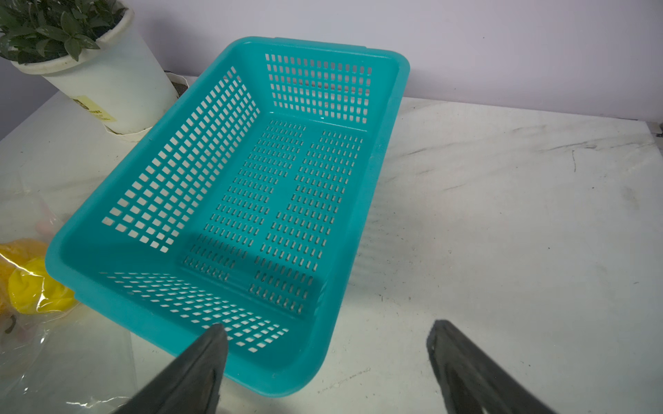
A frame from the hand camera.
<question>Of the two, pixel 405,174 and pixel 298,136, which one is farther back?</question>
<answer>pixel 298,136</answer>
<question>Work out how far pixel 209,347 is from the camera's viewpoint.</question>
<answer>3.3 inches</answer>
<question>Pixel 405,174 and pixel 209,347: distance?</question>
<answer>12.0 inches</answer>
<question>distance camera pixel 595,377</question>
<answer>8.3 inches</answer>
<question>Does pixel 217,316 lie farther from the camera than pixel 402,143?</question>
<answer>no</answer>
<question>Check: pixel 356,288 nearer than 5 inches to camera?</question>
<answer>no</answer>
<question>Pixel 298,136 is how far from pixel 356,288?</question>
<answer>9.5 inches</answer>
